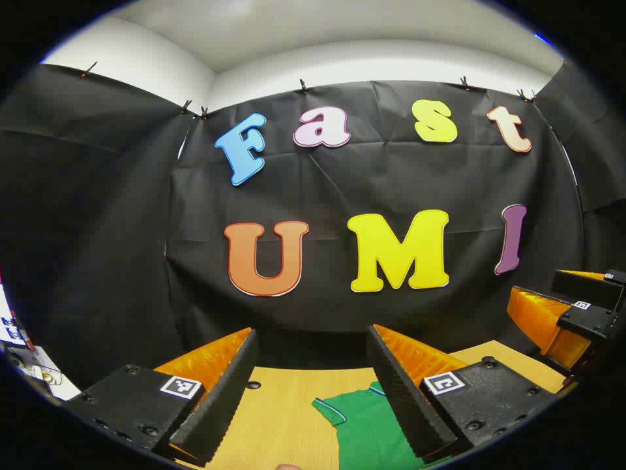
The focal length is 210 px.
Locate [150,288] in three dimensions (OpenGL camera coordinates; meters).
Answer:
(-0.608, -0.221, -0.584)

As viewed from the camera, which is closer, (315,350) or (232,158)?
(315,350)

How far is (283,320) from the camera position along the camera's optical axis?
2.018 ft

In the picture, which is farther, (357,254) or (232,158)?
(232,158)

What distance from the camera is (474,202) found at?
1.776 feet

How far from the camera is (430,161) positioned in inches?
22.92

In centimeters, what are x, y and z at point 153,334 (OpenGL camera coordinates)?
(-61.0, -42.2, -53.0)

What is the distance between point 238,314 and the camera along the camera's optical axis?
643 mm

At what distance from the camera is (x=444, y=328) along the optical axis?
551mm

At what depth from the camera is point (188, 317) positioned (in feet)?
2.162

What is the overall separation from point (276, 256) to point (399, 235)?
0.390 meters

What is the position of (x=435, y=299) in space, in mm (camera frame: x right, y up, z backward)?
(392, -232, -555)

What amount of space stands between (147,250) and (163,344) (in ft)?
1.381

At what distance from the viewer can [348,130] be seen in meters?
0.656

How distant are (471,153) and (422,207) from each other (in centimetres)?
33.1

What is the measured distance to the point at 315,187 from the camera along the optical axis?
67.9cm

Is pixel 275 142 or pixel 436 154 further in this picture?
pixel 275 142

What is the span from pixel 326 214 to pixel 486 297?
26.77 inches

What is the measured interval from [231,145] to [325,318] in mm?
816

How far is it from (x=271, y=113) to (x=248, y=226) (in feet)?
1.785

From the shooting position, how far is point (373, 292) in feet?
1.929
